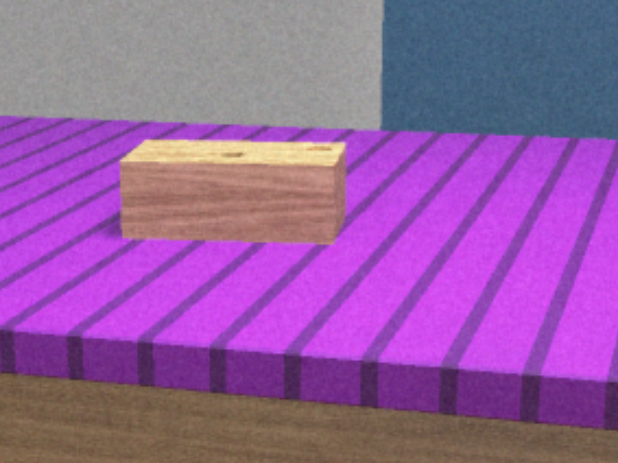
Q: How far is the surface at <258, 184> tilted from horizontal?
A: 90°.
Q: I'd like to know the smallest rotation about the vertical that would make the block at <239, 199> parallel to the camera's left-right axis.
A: 7°.
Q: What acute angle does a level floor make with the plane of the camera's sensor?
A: 77°.
